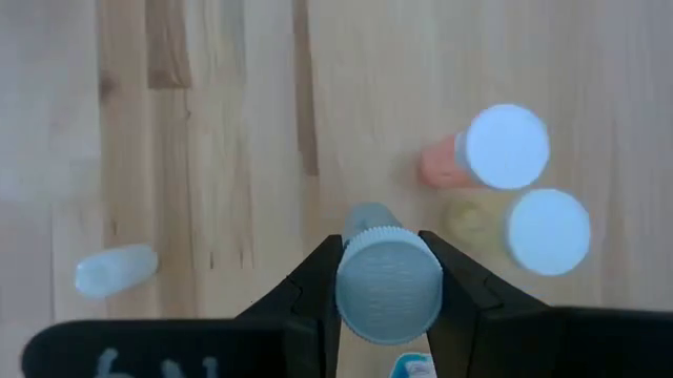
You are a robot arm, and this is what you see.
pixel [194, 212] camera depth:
30.4 cm.
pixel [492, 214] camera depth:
16.7 cm.
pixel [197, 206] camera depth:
30.4 cm.
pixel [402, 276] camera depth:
7.9 cm.
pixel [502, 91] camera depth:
16.9 cm.
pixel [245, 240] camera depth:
30.6 cm.
